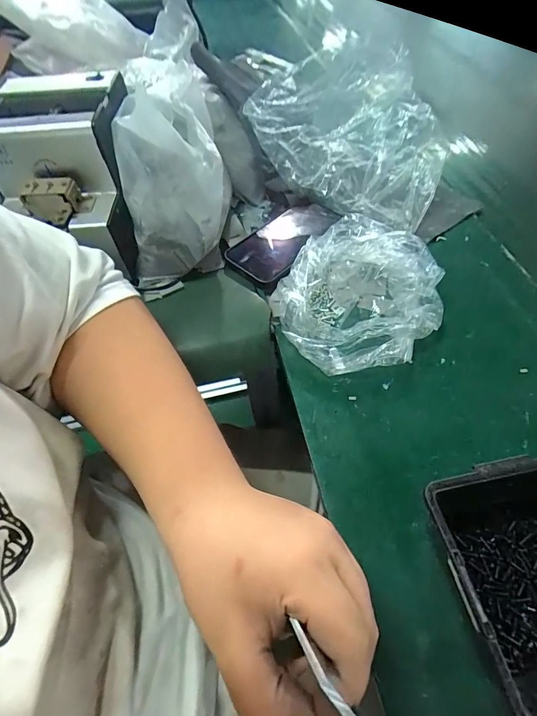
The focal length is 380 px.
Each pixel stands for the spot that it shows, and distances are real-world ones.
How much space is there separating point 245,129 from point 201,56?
5.48 inches

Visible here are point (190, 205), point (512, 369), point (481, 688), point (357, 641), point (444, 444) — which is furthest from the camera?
point (190, 205)

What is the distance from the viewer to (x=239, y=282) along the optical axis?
422 millimetres

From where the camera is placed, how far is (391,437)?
322 millimetres

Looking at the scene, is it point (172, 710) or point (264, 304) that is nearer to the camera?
point (172, 710)

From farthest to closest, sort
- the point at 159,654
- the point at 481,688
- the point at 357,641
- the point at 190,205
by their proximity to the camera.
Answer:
the point at 190,205
the point at 159,654
the point at 481,688
the point at 357,641

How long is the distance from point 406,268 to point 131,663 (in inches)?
15.20

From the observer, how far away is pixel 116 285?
309mm

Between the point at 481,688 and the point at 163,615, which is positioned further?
the point at 163,615

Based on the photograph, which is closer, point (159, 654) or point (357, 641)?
point (357, 641)

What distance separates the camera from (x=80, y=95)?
393mm

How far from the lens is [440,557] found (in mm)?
265

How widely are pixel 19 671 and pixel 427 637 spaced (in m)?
0.225

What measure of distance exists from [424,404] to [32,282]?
0.318 metres

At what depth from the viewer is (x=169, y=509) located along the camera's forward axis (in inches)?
8.71

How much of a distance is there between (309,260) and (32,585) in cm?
34.1

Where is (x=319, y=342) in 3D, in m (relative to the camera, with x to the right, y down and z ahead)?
(0.048, -0.015, 0.359)

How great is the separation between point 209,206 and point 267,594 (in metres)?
0.362

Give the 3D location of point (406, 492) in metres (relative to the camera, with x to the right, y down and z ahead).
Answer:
(0.106, 0.104, 0.293)

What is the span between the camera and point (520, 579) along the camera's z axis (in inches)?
9.82

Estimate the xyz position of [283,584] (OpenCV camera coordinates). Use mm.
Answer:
(6, 99, 165)

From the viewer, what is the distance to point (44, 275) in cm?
25.6

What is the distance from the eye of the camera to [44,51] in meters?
0.488
